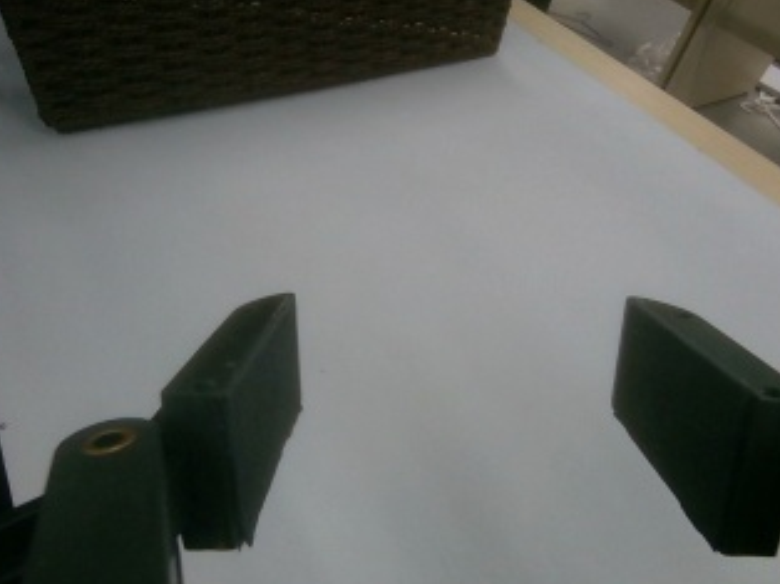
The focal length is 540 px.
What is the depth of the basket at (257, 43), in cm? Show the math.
Physical size ≈ 30.0 cm
Edge pixels: (23, 64), (438, 64)
Size in the image = 438 − 23 = 415 px
Depth = focal length × physical size / size in the image = 540 × 30.0 / 415 = 39.0 cm
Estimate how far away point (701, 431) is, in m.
0.080
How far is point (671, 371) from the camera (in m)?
0.088
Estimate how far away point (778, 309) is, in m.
0.330
